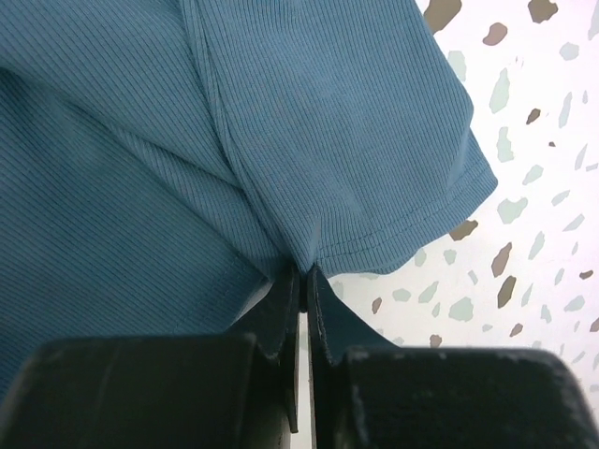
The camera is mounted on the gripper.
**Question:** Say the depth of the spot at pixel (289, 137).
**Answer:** About 122 mm from the camera.

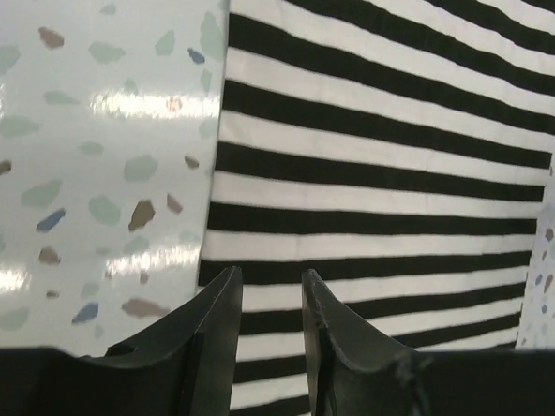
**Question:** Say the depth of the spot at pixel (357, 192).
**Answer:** About 290 mm from the camera.

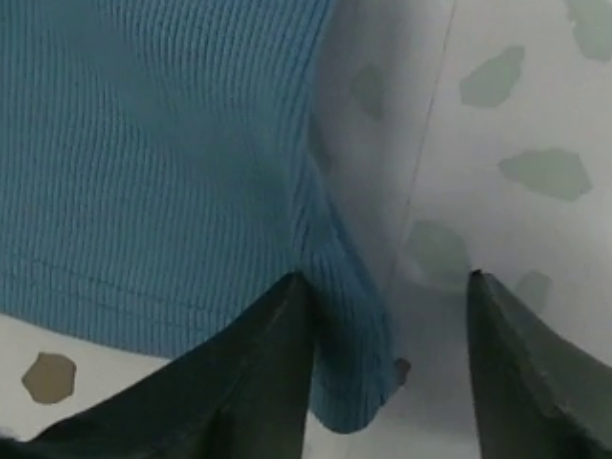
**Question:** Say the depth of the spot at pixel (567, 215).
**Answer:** About 140 mm from the camera.

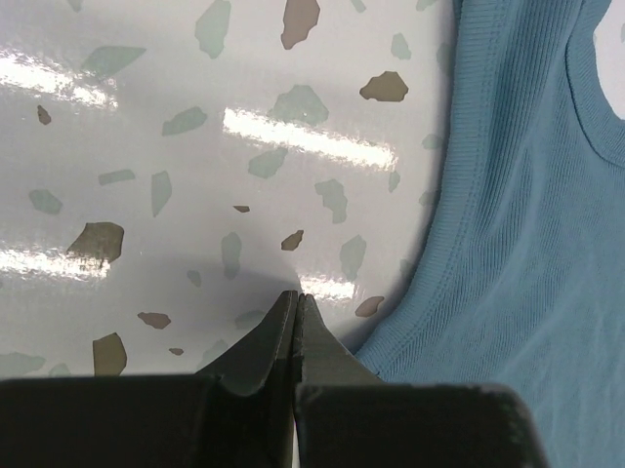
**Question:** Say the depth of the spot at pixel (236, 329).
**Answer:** About 150 mm from the camera.

